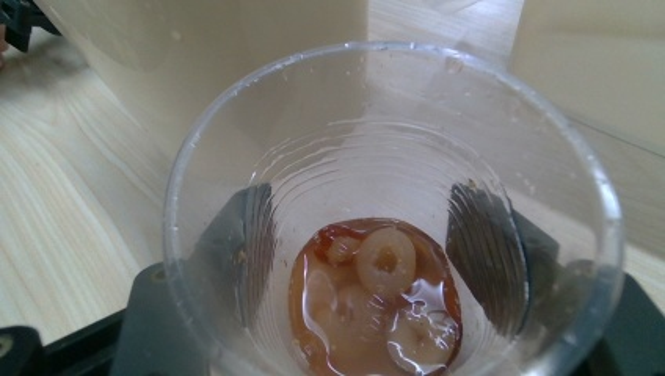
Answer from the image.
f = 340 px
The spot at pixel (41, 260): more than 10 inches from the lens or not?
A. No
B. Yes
A
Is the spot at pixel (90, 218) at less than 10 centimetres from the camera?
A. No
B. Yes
A
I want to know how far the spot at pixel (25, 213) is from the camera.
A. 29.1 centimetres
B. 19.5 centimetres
B
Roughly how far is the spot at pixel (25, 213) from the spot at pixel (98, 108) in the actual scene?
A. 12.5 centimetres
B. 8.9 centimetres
B
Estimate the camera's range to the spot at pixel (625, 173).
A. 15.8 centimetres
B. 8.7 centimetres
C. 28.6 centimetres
A
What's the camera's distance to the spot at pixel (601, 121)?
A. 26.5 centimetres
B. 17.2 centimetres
B
